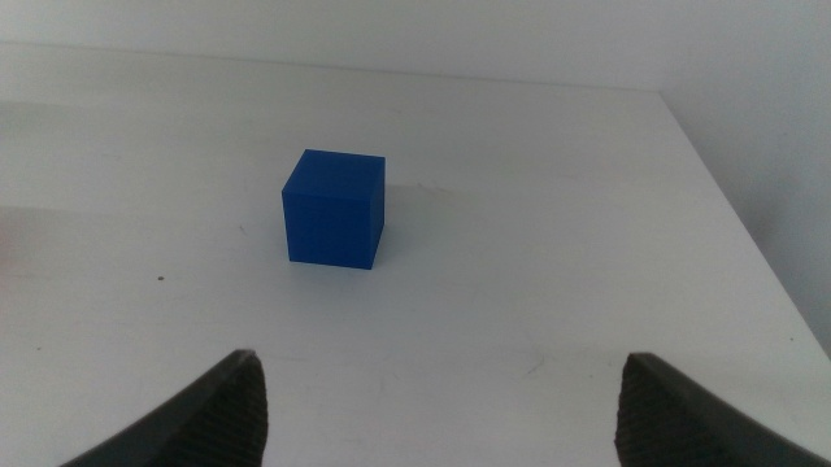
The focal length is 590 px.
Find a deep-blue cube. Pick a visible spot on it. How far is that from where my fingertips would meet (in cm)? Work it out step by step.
Where the fingertips would meet: at (448, 388), depth ≈ 11.9 cm
Deep-blue cube: at (333, 190), depth ≈ 34.3 cm
Forward = object depth - fingertip depth = 34.3 - 11.9 = 22.4 cm
Right of the fingertips ≈ -5.5 cm
Down from the fingertips ≈ -5.6 cm
Total distance = sqrt(forward^2 + right^2 + down^2) = sqrt(22.4^2 + (-5.5)^2 + (-5.6)^2) = 23.7 cm
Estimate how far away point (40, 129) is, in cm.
47.9
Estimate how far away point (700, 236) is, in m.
0.42
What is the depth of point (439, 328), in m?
0.33
